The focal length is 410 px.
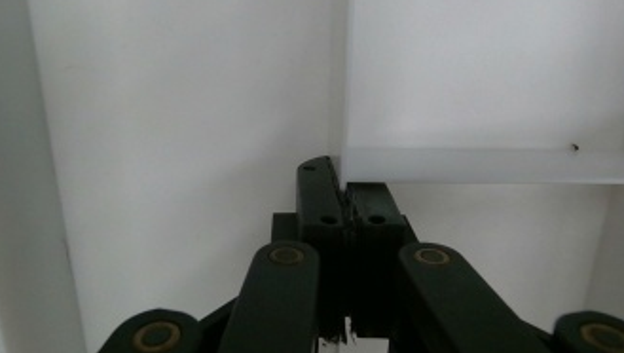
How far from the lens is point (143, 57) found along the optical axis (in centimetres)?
16.2

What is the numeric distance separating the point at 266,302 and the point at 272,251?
0.01m

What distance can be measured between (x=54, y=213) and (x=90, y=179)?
2.1cm

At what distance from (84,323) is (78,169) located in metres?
0.08

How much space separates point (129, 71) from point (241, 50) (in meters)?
0.05

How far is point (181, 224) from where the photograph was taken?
18.0 centimetres

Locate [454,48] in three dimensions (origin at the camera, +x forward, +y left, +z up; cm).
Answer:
(16.3, -5.6, 5.1)

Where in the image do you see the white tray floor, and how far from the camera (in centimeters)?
(184,88), 16.6 centimeters

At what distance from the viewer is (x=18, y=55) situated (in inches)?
5.88

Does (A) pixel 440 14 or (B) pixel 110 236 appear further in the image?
(B) pixel 110 236

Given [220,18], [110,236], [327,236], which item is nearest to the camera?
[327,236]

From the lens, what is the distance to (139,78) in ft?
0.54

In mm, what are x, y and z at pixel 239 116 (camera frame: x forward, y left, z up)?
(169, 30, 25)

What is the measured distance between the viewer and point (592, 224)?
0.18 m

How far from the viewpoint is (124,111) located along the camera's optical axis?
0.17 metres

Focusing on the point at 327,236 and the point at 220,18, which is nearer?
the point at 327,236

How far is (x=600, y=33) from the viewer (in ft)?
0.54

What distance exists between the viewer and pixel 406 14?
0.16m
